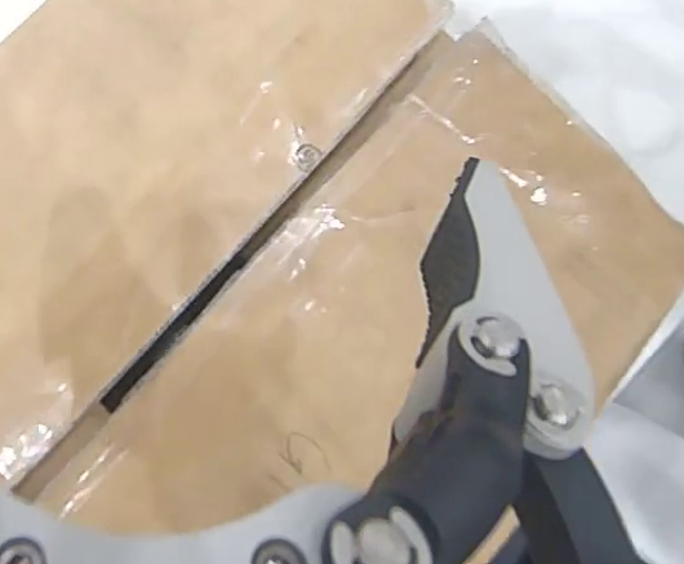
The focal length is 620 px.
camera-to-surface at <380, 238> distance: 22.0 cm
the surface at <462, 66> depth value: 23.0 cm
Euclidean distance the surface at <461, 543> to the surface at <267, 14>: 18.9 cm
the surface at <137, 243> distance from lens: 20.0 cm
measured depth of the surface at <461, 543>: 7.7 cm
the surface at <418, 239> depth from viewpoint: 22.4 cm
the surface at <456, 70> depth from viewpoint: 22.9 cm
